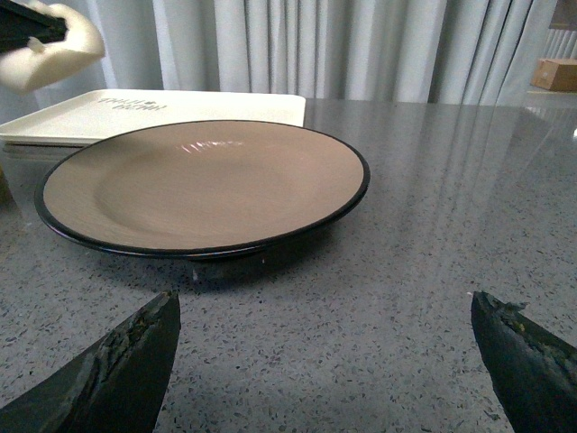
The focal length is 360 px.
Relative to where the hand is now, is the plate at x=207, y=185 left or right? left
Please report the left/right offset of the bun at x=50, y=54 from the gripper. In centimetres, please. left: 17 cm
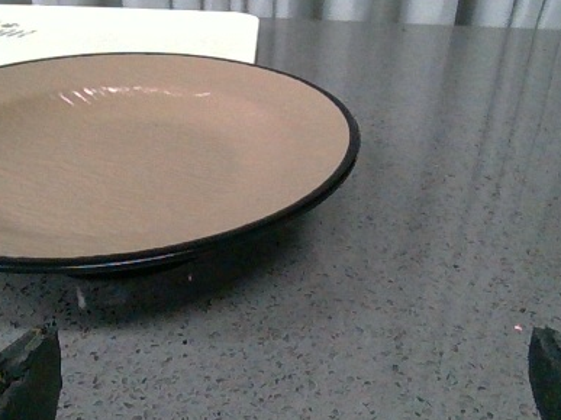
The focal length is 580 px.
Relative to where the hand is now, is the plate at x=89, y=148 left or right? left
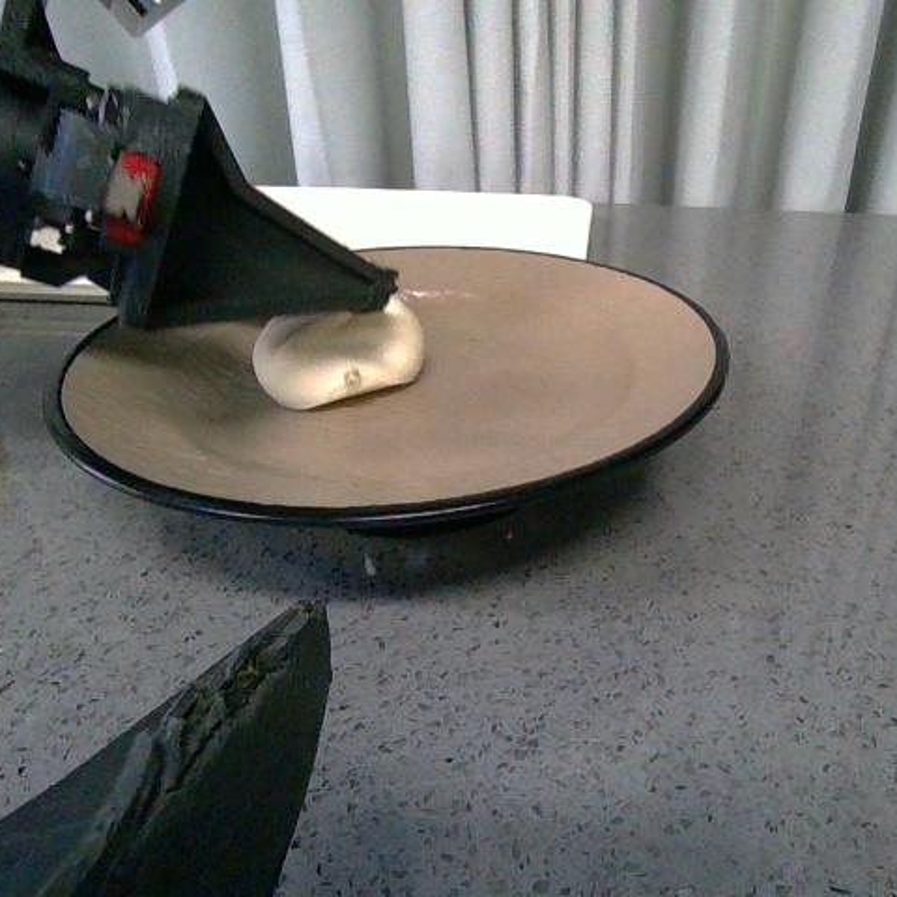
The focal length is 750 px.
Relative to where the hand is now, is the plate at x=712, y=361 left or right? right
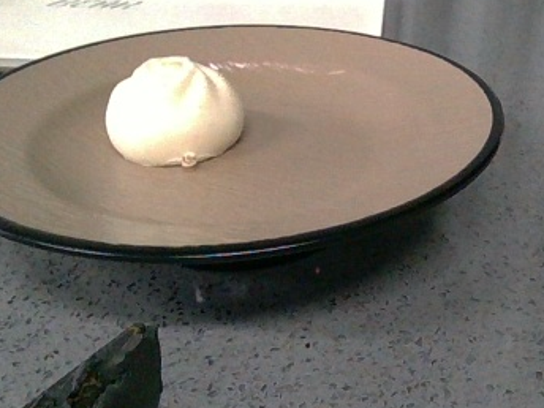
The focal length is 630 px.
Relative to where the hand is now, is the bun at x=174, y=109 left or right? left
